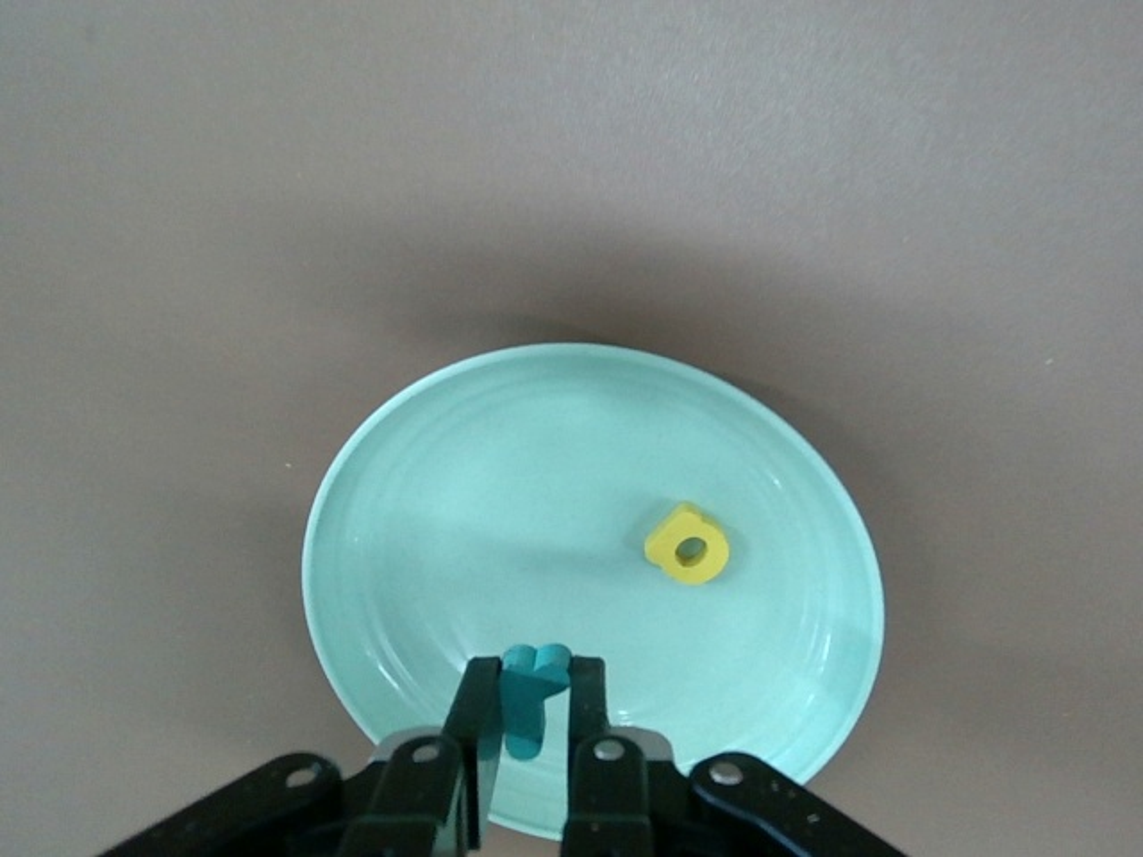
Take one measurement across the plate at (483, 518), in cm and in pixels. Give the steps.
Physical span ≈ 18.8 cm
Opposite edges: (308, 525), (878, 580)
Span in the image = √((878 − 308)² + (580 − 525)²) = 573 px
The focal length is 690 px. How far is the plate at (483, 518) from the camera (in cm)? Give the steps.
Distance from the camera = focal length × physical span ÷ span in the image = 690 × 18.8 ÷ 573 = 22.6 cm
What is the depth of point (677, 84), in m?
0.198
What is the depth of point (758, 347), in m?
0.221
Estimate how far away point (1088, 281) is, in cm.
20.1
